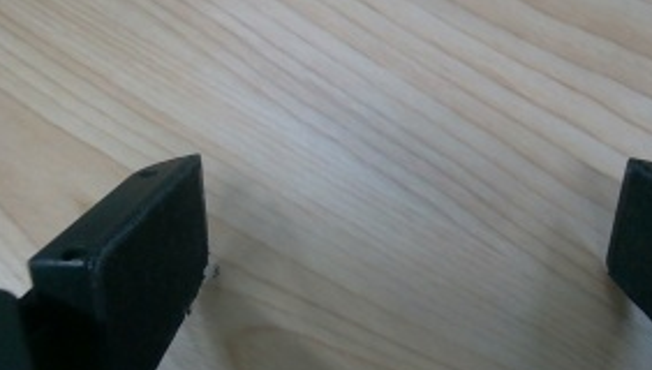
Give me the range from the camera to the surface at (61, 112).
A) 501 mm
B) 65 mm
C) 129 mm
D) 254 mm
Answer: C
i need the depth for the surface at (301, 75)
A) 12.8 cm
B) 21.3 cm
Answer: A
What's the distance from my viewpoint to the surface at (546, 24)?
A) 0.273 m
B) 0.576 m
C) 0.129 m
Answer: C
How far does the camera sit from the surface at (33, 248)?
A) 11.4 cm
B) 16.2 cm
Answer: A
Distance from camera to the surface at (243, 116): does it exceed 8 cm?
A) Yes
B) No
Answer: A
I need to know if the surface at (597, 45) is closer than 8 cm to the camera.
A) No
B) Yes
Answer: A
